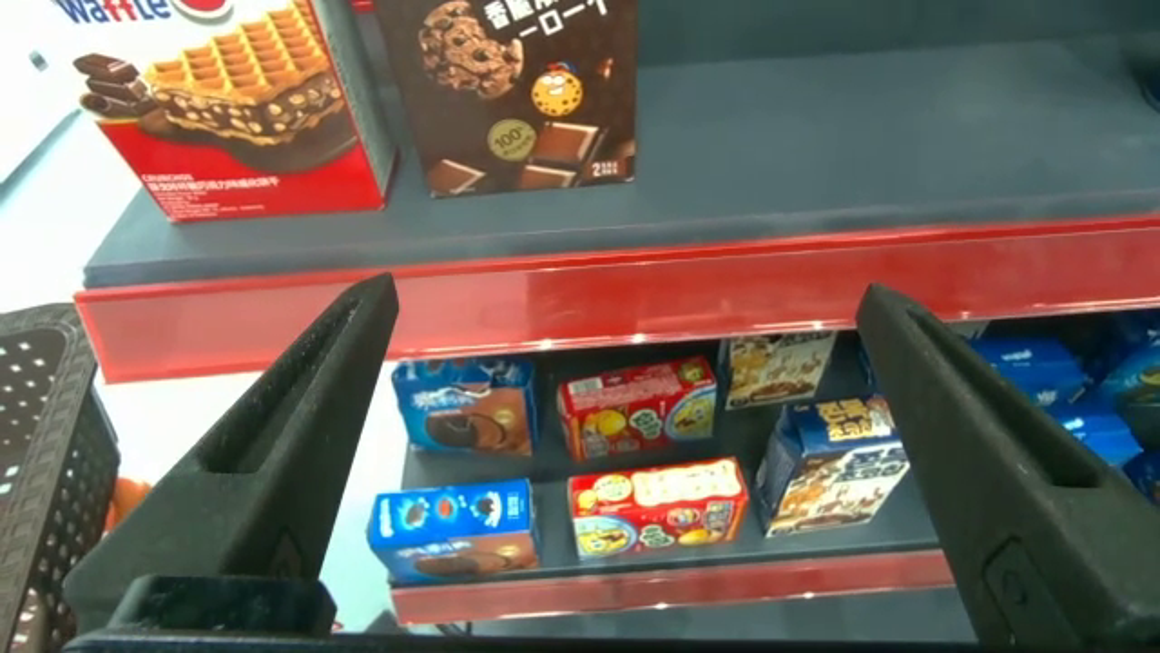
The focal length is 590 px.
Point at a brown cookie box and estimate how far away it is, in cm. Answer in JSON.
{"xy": [517, 82], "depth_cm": 21.2}
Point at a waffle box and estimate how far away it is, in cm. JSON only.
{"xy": [238, 100], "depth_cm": 20.9}
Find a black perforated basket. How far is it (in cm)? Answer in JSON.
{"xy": [44, 474], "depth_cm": 23.6}
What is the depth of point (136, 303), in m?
0.228
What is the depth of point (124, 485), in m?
0.316
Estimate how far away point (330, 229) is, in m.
0.239
